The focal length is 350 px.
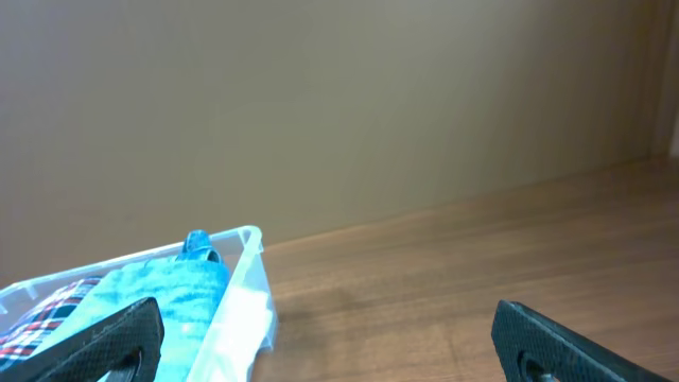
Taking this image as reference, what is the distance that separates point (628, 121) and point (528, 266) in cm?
36.4

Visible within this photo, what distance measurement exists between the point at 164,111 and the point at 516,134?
60.5cm

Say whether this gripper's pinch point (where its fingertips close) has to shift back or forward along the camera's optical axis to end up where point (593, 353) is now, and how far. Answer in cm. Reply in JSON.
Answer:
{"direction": "back", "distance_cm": 3.1}

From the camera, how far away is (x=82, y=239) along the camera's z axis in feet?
2.25

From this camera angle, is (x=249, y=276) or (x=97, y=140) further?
(x=97, y=140)

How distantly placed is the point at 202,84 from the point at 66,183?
1.094ft

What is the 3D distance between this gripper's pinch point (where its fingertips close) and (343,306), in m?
0.39

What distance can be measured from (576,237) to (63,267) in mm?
944

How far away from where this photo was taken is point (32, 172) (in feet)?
2.05

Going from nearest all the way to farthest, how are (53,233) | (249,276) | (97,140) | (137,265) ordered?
(249,276) < (137,265) < (97,140) < (53,233)

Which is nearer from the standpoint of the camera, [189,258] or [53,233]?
[189,258]

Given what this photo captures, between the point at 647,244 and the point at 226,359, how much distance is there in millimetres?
508

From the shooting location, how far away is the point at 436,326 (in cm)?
39.5

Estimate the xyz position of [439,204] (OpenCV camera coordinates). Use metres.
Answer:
(0.197, 0.028, 0.655)

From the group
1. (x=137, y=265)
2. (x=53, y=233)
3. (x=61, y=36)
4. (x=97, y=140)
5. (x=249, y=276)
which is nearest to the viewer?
(x=249, y=276)

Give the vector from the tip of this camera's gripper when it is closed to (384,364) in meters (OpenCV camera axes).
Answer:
(0.052, 0.152, 0.272)

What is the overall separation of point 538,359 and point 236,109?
571mm

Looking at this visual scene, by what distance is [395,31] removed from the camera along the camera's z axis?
1.732 feet

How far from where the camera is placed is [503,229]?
0.53 m

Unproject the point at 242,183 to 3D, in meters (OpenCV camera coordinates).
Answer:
(-0.173, -0.012, 0.634)

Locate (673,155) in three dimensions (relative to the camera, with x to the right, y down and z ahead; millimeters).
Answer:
(590, -60, 598)

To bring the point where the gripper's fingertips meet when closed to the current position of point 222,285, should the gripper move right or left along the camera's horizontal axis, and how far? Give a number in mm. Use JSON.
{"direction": "left", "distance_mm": 130}

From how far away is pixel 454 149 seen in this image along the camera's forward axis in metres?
0.61

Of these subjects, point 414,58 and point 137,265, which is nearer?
point 137,265

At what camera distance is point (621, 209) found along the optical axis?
19.69 inches

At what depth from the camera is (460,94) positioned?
0.57 metres

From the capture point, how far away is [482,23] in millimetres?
524
